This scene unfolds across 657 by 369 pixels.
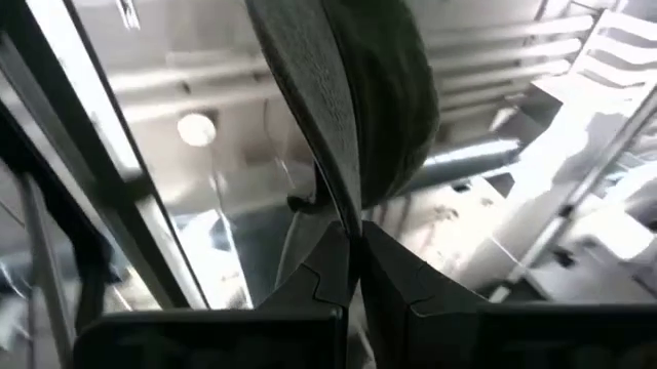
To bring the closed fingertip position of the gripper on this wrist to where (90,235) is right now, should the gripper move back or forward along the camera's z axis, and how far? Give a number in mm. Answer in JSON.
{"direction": "forward", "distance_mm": 516}

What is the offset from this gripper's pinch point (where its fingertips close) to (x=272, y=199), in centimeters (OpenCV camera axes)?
(-30.8, 7.7, 172.4)

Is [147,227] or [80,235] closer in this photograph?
[80,235]

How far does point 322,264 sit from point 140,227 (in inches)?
56.65

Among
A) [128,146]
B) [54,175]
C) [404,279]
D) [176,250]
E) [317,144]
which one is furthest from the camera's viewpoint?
[176,250]

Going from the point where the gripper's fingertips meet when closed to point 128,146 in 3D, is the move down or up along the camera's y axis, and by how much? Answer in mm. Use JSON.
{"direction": "up", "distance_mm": 137}

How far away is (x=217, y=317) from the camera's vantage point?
3.5 cm

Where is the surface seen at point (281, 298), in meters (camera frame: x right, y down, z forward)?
(-0.008, 0.022, 0.061)

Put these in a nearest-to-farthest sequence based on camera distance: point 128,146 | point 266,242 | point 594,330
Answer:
point 594,330, point 128,146, point 266,242

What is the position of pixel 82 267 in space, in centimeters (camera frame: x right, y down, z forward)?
(-46.2, 16.1, 62.3)

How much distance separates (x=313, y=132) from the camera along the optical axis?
3.54 inches

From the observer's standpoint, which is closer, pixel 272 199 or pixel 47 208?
pixel 47 208

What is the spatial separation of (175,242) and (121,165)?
463mm

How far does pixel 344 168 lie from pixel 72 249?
28.29 inches

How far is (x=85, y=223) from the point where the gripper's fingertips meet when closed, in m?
0.680

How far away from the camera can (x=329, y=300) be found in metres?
0.060

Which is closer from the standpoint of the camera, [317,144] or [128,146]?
[317,144]

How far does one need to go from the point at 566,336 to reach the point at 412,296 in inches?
1.13

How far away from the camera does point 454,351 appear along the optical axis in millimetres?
42

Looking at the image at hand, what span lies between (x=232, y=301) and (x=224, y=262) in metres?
0.475

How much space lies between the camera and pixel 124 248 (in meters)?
1.345

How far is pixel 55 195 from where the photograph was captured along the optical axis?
55.4 cm

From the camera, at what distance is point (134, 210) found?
4.099 feet

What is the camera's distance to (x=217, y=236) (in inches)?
73.55

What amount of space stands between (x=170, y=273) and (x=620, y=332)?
1.754 metres

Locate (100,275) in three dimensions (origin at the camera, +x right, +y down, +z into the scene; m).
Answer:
(-0.432, 0.178, 0.628)

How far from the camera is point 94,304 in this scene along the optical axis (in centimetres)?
57.7
